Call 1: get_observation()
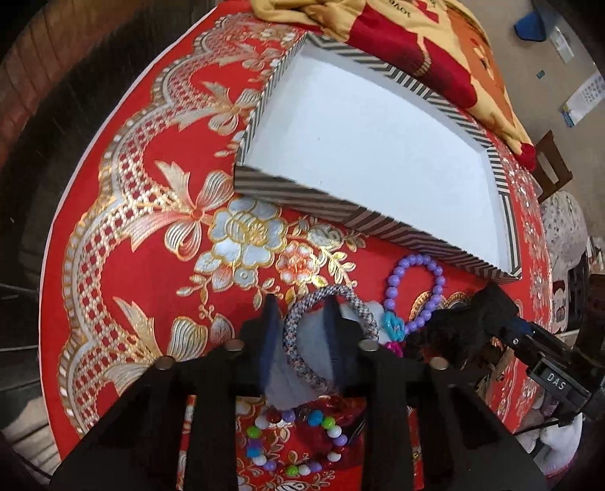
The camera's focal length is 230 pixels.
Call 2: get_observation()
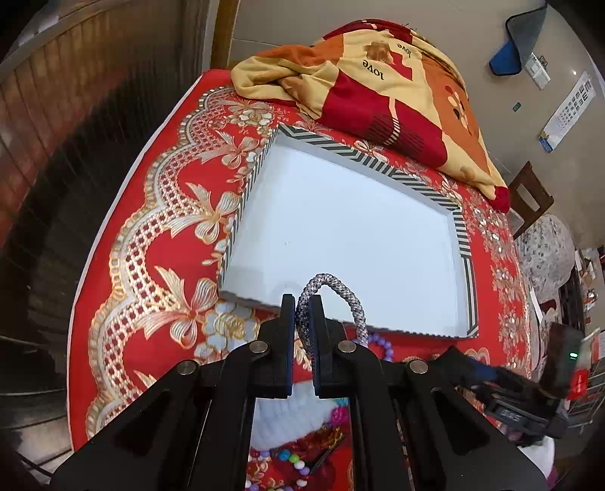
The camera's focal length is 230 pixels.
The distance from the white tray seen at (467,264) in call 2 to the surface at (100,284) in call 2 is 473 millimeters.
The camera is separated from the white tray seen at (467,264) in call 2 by 293 millimeters.
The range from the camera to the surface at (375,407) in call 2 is 52 millimeters.
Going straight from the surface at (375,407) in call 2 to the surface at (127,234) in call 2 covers 254 millimeters.
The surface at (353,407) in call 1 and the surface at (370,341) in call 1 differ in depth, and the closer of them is the surface at (370,341) in call 1.
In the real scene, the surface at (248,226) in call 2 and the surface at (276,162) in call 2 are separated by 104 millimeters, point to point.
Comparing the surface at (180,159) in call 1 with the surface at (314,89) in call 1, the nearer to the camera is the surface at (180,159) in call 1.
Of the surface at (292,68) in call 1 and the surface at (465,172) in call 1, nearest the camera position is the surface at (292,68) in call 1.
